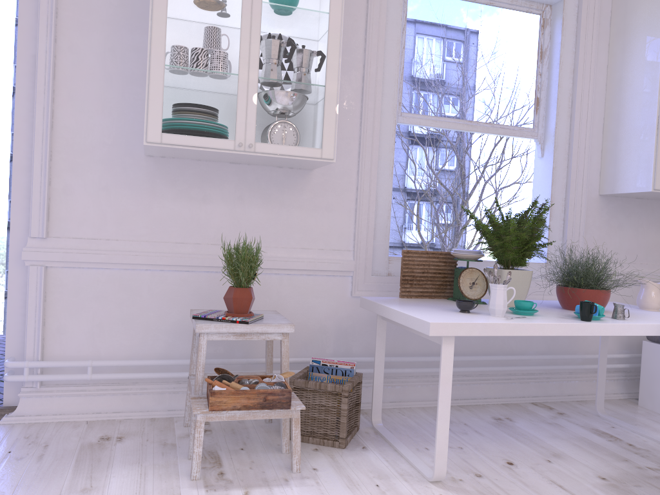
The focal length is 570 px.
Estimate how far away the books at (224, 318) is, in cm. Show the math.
Edges: (193, 313), (261, 319)
True span ~ 28.6 cm
Apparent span = sqrt((261 - 193)**2 + (319 - 313)**2) = 68 px
Distance = focal length * true span / apparent span = 570 * 28.6 / 68 = 239.7 cm
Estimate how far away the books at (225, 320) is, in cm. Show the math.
Edges: (192, 318), (263, 317)
True span ~ 29.9 cm
Apparent span = sqrt((263 - 192)**2 + (318 - 317)**2) = 71 px
Distance = focal length * true span / apparent span = 570 * 29.9 / 71 = 240.0 cm
